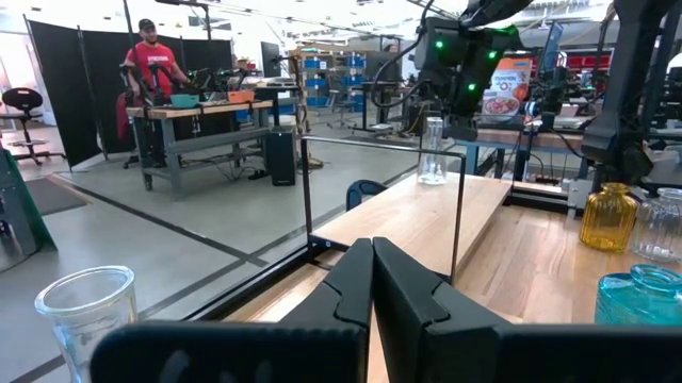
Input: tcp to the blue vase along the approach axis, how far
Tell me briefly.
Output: 143 mm along the approach axis.
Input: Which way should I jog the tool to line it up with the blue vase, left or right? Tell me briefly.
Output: Right, I think.
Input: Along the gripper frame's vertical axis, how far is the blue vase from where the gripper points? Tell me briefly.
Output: Approximately 120 mm down.
